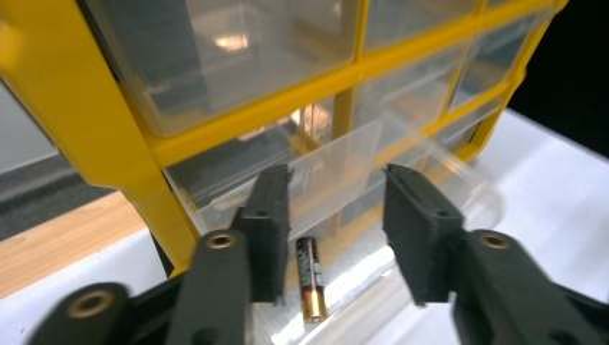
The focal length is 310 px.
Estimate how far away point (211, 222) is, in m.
0.126
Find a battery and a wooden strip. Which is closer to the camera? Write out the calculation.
Battery: pixel (309, 268), depth ≈ 18.3 cm
Wooden strip: pixel (72, 236), depth ≈ 35.6 cm
Comparison: 18.3 < 35.6
Closer: battery
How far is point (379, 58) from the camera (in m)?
0.184
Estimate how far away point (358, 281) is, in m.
0.311
